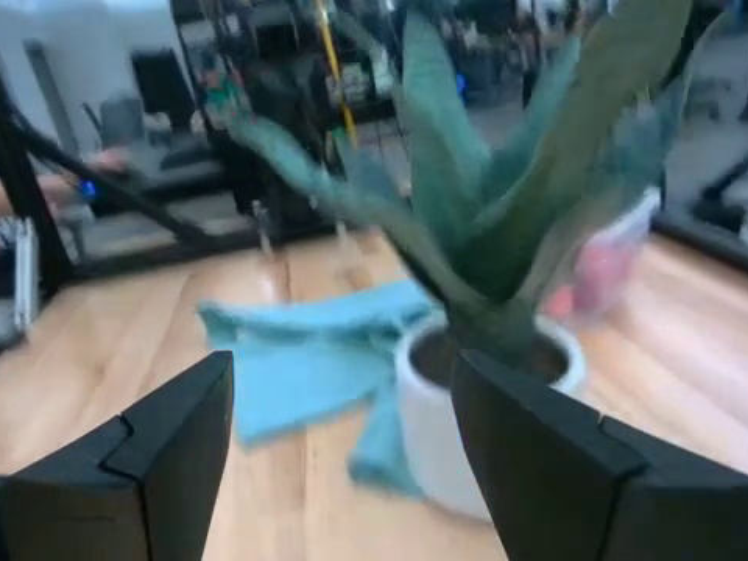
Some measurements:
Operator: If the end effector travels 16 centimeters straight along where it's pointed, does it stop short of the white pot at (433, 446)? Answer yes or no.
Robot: No
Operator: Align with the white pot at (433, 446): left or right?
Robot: Right
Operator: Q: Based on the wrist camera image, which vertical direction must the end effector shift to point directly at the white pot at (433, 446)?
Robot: Down
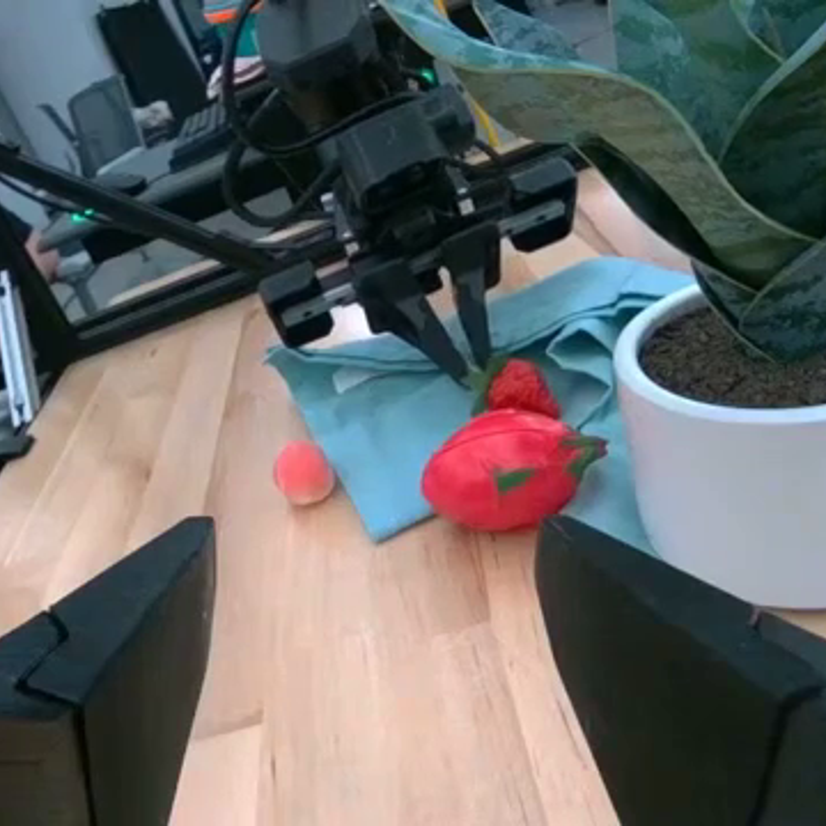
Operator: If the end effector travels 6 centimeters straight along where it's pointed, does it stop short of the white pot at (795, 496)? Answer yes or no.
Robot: Yes
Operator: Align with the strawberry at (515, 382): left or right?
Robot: Right
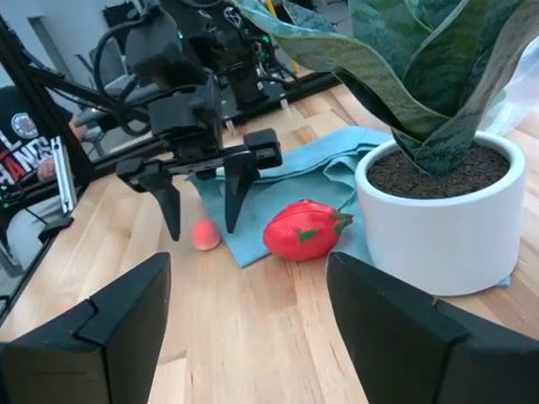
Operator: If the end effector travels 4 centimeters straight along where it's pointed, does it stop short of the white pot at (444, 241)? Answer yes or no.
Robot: Yes
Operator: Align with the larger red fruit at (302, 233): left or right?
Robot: Right
